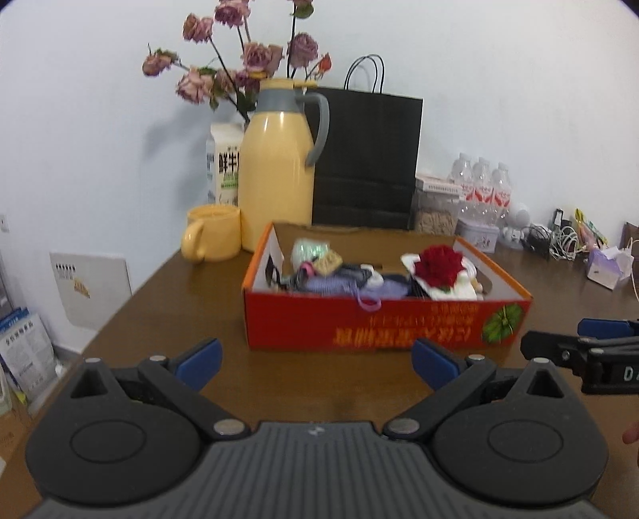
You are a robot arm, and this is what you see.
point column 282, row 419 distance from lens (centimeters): 22.0
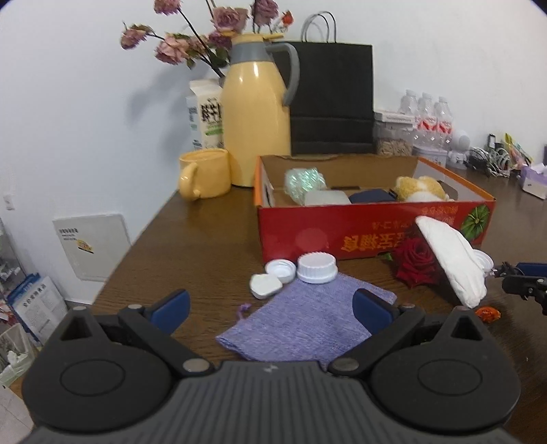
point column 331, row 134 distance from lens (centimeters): 59.4
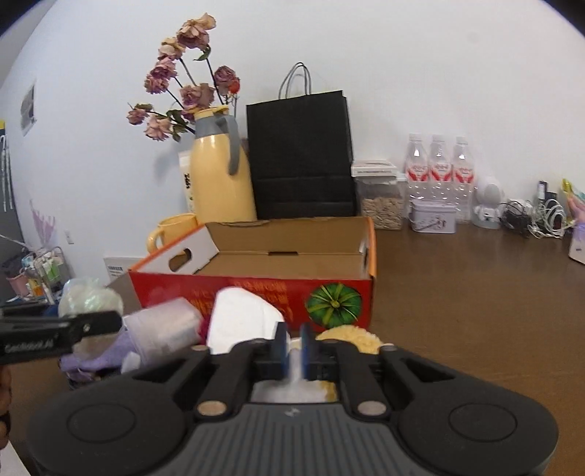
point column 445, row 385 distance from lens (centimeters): 6.1
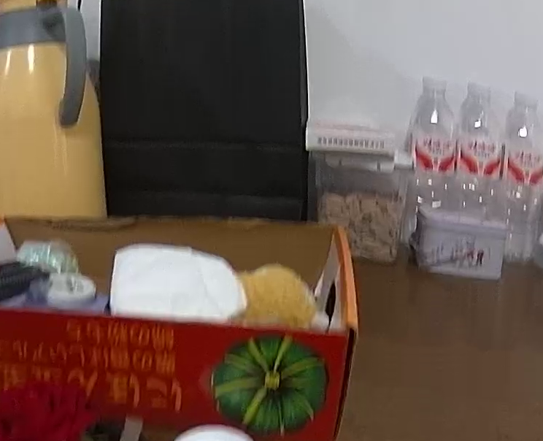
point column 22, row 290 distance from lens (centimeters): 33.6
